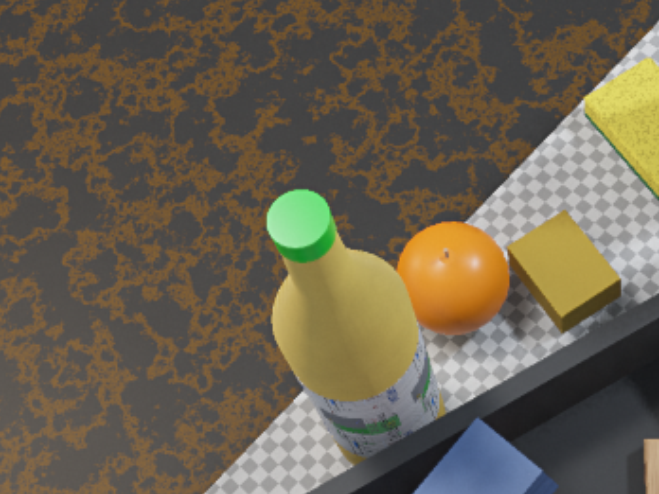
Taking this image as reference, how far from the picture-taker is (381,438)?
0.81 metres

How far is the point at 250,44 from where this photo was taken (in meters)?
2.19

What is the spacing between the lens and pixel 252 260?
201.9 cm

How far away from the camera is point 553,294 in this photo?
0.89m

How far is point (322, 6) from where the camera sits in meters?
2.19

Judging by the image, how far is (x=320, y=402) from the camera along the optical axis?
2.526 feet

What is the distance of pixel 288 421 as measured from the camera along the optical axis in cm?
91.3
